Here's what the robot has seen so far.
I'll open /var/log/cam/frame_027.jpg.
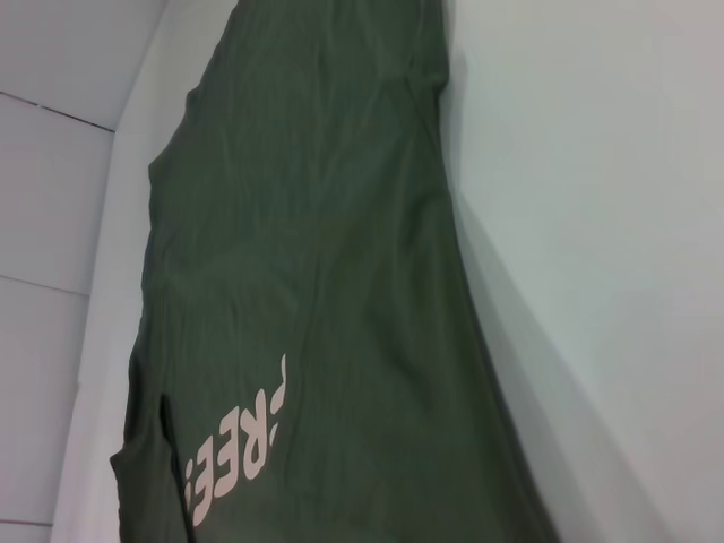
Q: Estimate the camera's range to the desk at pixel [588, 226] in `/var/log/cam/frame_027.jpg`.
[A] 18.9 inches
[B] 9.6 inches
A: [B] 9.6 inches
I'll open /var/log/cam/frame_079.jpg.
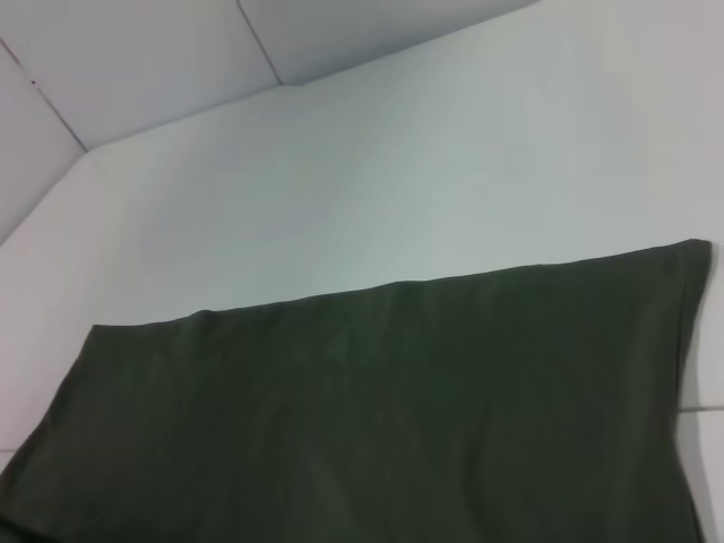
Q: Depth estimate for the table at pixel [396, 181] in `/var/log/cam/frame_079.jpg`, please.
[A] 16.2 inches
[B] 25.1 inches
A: [B] 25.1 inches
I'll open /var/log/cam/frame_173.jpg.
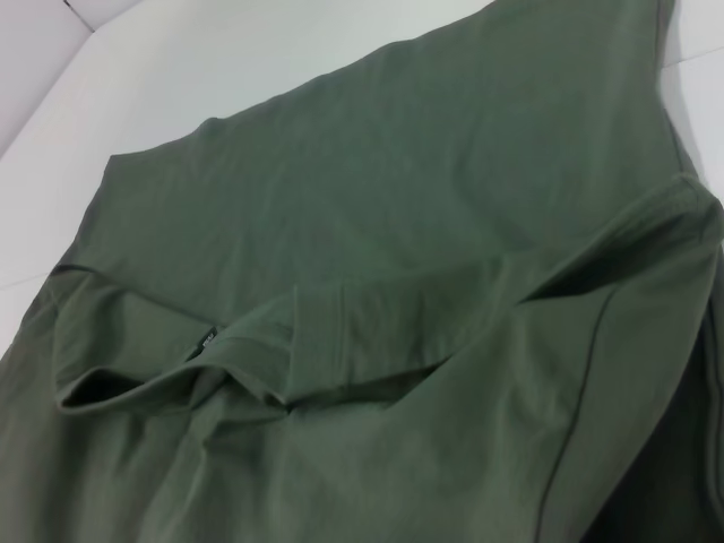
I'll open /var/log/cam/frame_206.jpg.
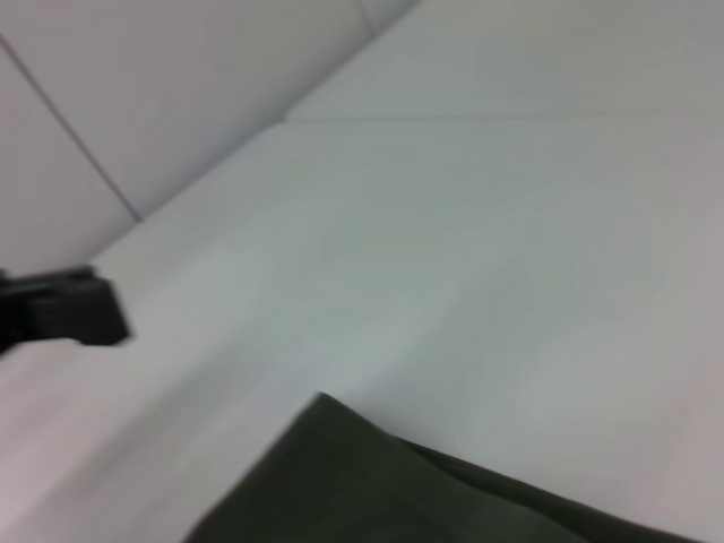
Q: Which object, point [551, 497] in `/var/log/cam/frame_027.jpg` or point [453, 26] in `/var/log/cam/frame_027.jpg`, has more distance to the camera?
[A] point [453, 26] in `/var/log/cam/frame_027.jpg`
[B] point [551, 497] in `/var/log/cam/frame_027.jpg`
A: [A] point [453, 26] in `/var/log/cam/frame_027.jpg`
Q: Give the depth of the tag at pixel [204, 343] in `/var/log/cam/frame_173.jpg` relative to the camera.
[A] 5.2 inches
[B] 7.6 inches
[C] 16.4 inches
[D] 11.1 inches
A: [C] 16.4 inches
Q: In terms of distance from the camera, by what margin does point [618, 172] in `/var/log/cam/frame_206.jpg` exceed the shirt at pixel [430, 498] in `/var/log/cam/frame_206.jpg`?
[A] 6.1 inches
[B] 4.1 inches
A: [A] 6.1 inches
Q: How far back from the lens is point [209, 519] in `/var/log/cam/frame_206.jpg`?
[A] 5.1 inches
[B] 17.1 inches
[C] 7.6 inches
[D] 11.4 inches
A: [D] 11.4 inches
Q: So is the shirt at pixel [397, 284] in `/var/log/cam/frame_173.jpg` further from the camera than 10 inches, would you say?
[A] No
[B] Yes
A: [B] Yes
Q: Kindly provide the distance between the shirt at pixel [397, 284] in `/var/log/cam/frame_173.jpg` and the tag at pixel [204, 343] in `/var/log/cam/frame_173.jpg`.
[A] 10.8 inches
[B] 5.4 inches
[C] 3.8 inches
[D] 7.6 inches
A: [B] 5.4 inches
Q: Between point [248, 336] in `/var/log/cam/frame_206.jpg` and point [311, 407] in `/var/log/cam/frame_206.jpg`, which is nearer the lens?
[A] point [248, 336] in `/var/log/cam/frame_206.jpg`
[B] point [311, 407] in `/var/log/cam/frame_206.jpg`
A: [B] point [311, 407] in `/var/log/cam/frame_206.jpg`
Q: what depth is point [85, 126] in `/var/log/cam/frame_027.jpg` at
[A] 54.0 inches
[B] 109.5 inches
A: [A] 54.0 inches
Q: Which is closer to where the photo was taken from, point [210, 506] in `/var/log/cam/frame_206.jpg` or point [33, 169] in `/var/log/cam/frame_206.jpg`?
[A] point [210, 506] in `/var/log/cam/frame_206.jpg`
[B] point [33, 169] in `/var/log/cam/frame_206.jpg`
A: [A] point [210, 506] in `/var/log/cam/frame_206.jpg`
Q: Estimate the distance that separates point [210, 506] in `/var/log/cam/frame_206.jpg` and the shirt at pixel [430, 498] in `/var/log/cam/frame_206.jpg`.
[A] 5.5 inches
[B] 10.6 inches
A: [A] 5.5 inches
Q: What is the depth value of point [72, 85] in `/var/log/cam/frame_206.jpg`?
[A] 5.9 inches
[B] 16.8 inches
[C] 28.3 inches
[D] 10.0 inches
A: [C] 28.3 inches
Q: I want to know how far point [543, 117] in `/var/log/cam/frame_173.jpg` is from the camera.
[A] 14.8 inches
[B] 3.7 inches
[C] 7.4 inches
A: [A] 14.8 inches
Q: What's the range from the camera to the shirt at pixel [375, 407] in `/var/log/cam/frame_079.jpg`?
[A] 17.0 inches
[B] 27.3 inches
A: [A] 17.0 inches
